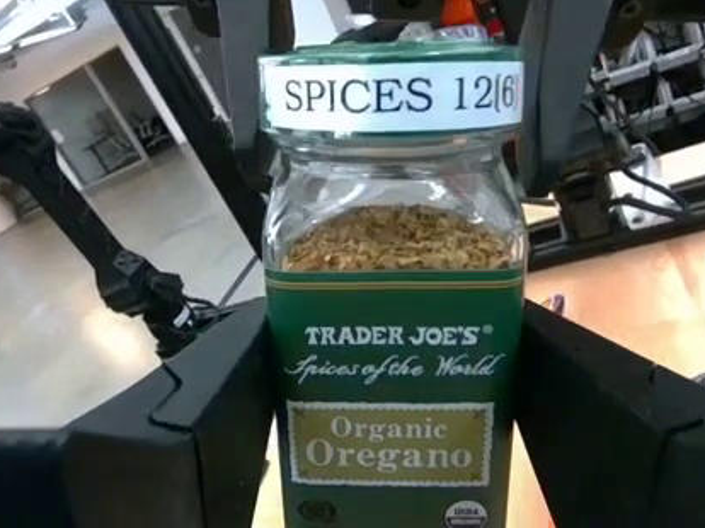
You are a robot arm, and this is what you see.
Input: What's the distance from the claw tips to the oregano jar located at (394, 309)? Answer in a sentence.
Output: The straight-line distance between the gripper tips and the oregano jar located at (394, 309) is 2.6 cm.
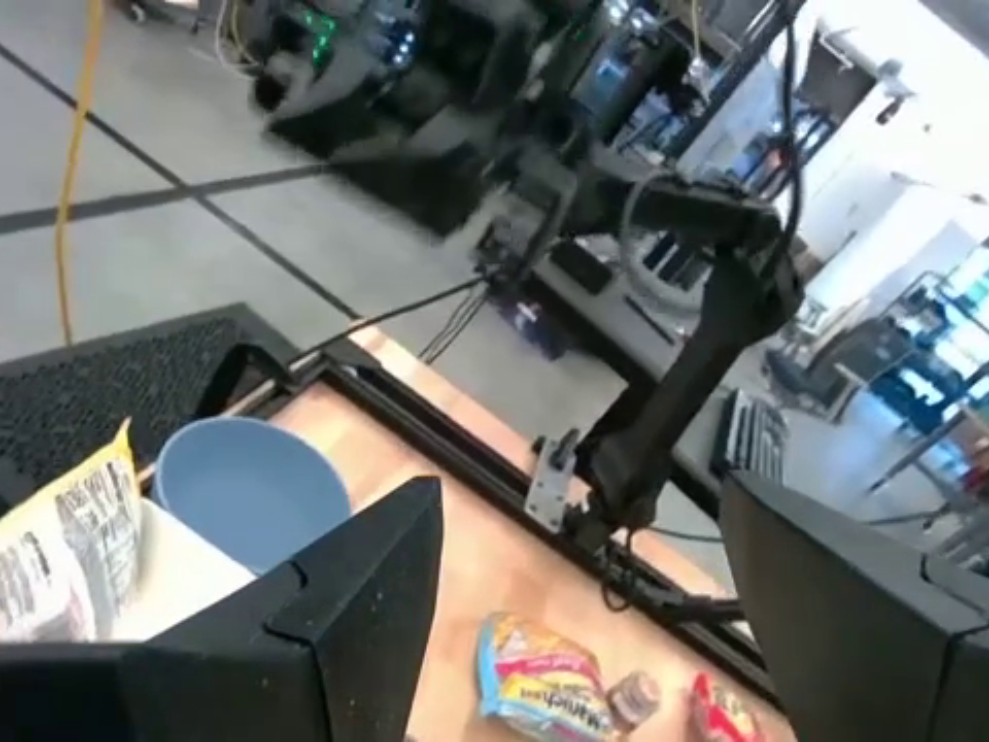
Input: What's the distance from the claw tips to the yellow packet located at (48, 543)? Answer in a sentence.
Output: The straight-line distance between the gripper tips and the yellow packet located at (48, 543) is 33.1 cm.
